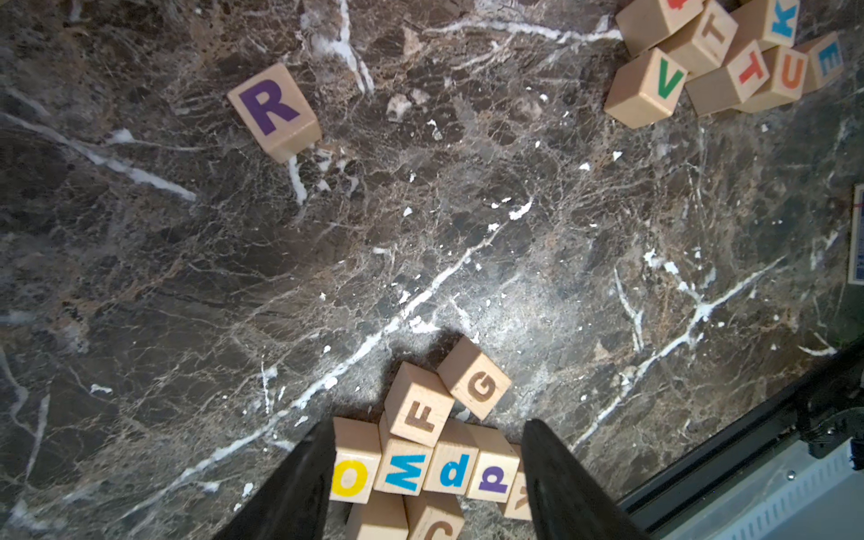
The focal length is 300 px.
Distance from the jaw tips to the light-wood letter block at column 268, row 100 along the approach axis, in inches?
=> 3.8 in
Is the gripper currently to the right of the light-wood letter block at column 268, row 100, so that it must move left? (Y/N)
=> Y
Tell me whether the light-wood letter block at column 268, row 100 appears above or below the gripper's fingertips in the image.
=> above
